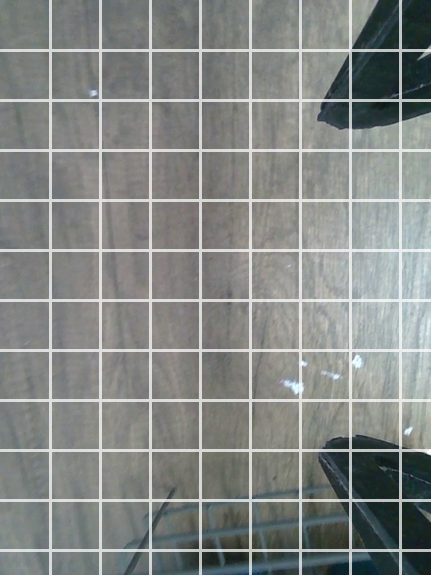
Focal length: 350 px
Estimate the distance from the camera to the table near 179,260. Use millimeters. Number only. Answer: 228
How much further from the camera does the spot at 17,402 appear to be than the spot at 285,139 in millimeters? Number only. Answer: 41
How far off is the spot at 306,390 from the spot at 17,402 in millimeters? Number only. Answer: 207
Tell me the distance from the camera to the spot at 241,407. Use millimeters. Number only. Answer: 245
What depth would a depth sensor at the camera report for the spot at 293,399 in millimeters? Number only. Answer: 242
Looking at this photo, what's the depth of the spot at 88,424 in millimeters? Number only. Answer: 253
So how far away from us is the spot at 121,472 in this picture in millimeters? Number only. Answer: 259
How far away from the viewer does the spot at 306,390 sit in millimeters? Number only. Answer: 240
